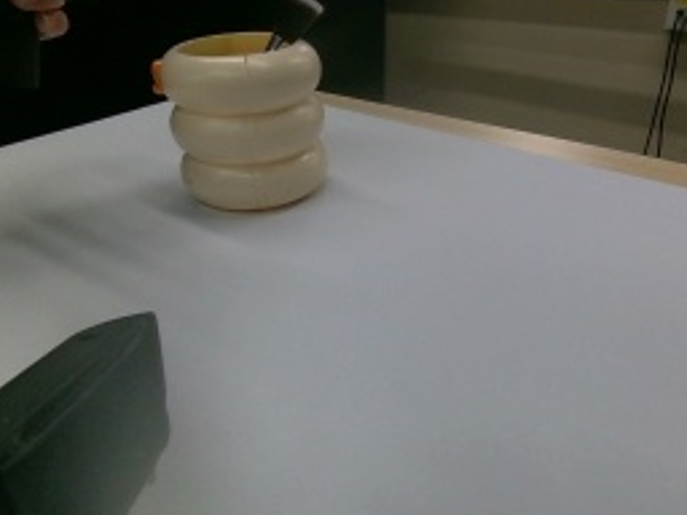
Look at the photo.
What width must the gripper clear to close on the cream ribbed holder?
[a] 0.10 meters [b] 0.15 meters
a
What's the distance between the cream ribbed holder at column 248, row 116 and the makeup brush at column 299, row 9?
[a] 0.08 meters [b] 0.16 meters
a
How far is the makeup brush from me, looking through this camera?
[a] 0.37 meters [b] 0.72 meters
a
